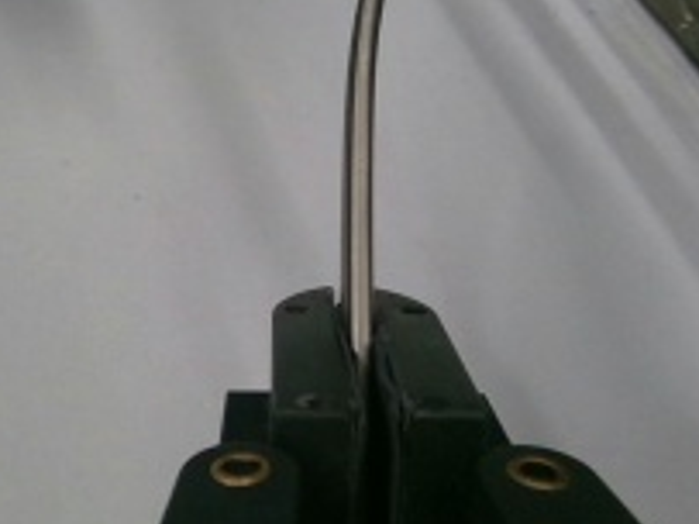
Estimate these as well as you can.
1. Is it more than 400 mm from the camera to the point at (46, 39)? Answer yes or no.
no
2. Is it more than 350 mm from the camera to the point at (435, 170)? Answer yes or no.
no
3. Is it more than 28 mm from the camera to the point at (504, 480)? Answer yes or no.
yes
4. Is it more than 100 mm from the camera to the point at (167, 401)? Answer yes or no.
yes
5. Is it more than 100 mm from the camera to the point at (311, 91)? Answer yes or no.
yes
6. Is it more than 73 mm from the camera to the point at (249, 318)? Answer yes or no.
yes
